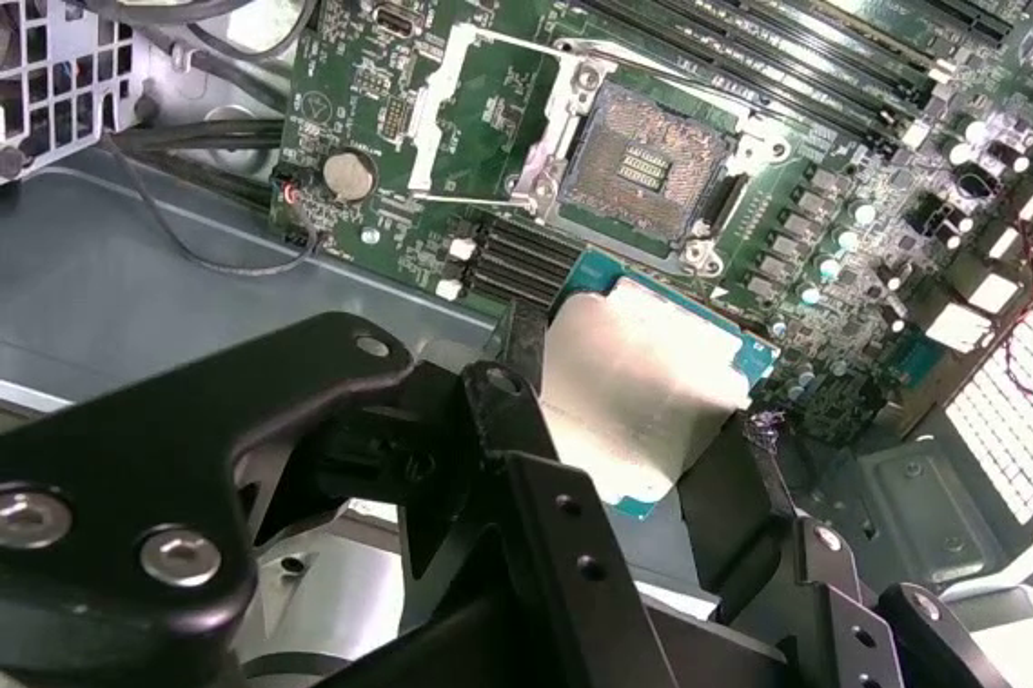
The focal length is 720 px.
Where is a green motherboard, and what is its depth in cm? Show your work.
Position in the image: (825, 146)
Edge pixels: (314, 222), (988, 222)
Apparent span = 988 - 314 = 674 px
Physical span: about 29.2 cm
Distance from the camera = focal length * physical span / apparent span = 720 * 29.2 / 674 = 31.2 cm
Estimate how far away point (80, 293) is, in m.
0.242
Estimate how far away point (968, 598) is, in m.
0.250
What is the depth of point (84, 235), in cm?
26.9
